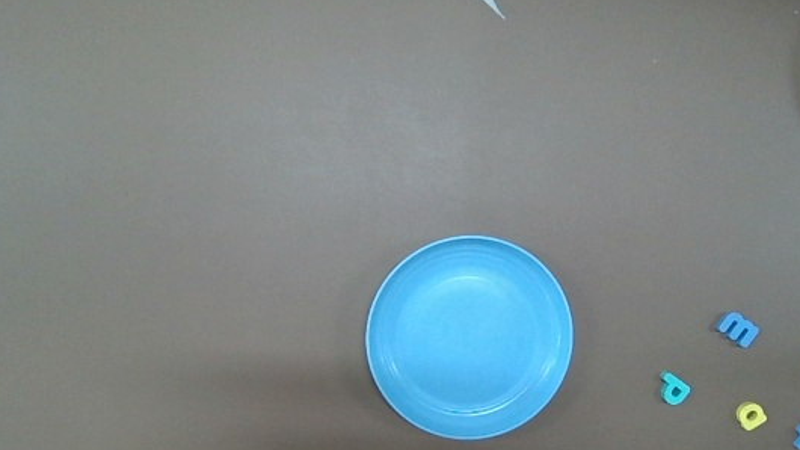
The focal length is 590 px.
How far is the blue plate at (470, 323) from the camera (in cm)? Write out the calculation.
True span ≈ 19.8 cm
Edges: (396, 410), (543, 264)
Apparent span = √((543 - 396)² + (410 - 264)²) = 207 px
Depth = focal length · true span / apparent span = 590 · 19.8 / 207 = 56.4 cm
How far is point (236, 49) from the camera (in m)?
0.549
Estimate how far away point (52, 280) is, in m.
0.573
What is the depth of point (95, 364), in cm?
58.3
